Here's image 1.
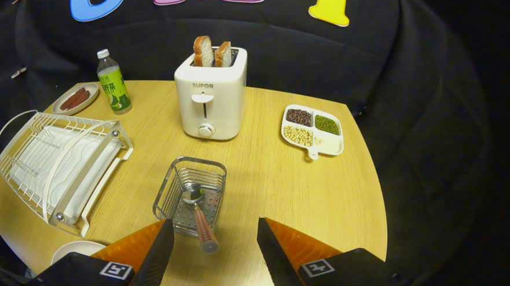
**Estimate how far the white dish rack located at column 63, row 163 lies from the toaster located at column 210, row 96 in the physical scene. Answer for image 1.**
37.5 cm

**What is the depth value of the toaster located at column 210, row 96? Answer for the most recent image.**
29.7 cm

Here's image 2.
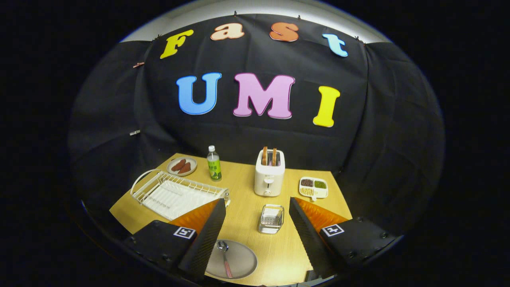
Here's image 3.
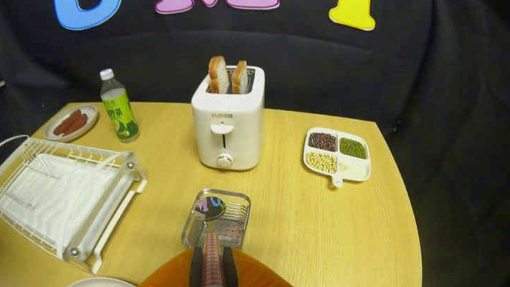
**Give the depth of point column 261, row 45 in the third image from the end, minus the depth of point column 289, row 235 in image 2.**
21.0 cm

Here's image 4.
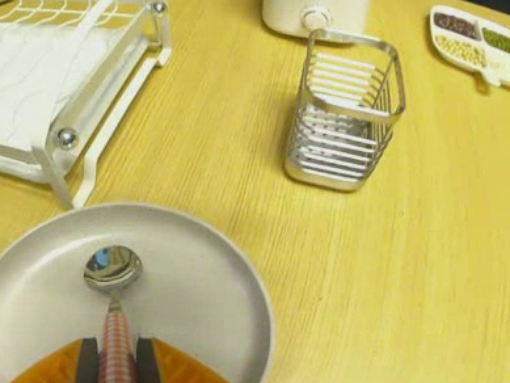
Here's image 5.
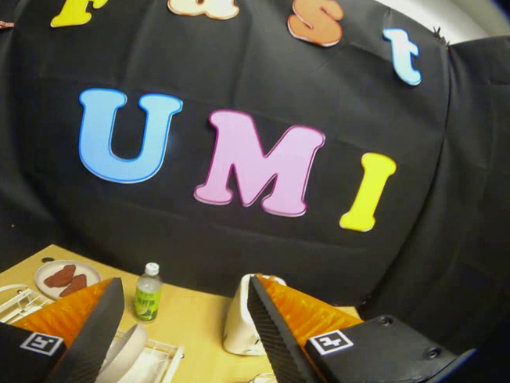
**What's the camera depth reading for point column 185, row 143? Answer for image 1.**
36.8 cm

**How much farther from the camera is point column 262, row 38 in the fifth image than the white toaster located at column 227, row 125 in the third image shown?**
26.6 cm

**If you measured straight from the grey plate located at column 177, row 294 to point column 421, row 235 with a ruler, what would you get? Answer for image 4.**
19.4 cm

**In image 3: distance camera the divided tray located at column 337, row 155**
46.3 cm

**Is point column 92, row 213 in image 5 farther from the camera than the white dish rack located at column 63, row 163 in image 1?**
yes

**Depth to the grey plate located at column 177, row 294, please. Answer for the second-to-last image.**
27.8 cm

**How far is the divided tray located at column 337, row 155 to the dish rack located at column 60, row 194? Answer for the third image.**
59.7 cm

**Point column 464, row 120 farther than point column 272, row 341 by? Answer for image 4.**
16.7 cm

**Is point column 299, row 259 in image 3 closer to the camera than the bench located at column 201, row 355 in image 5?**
yes

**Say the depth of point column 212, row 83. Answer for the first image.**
28.5 cm

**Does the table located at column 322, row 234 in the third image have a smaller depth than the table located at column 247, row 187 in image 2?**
yes

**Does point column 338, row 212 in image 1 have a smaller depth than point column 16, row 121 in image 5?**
yes

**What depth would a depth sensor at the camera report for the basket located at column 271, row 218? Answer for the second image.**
41.5 cm

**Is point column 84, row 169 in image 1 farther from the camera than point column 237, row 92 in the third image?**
no

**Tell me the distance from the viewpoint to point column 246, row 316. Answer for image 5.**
47.4 cm

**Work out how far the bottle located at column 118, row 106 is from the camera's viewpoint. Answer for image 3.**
44.6 cm

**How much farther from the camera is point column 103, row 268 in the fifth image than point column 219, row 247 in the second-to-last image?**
37.8 cm

